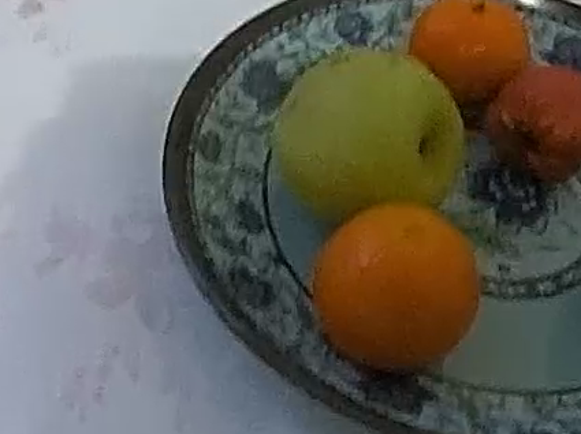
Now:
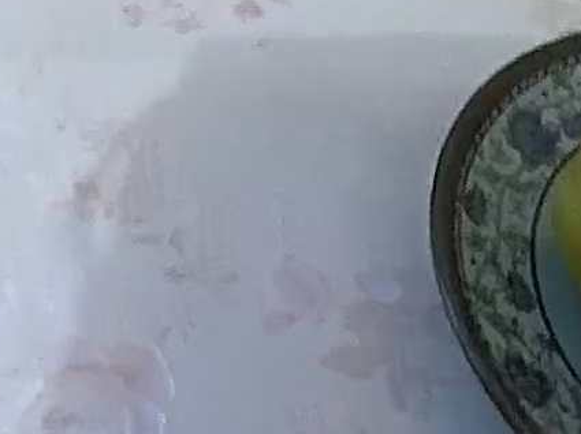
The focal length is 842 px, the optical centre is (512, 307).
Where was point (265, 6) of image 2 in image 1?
[46, 2]
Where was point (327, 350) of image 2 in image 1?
[87, 284]
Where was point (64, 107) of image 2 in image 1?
out of view
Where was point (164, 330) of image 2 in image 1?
out of view
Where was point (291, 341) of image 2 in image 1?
[57, 281]
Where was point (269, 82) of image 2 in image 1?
[45, 68]
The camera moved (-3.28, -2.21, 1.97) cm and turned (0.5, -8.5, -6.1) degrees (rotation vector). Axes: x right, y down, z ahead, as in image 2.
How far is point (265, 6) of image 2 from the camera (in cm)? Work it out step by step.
In image 1: (46, 2)
Lens distortion: too large to triangulate
Depth ≈ 24.1 cm
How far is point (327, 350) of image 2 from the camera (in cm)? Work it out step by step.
In image 1: (87, 284)
Lens distortion: too large to triangulate
Depth ≈ 17.4 cm
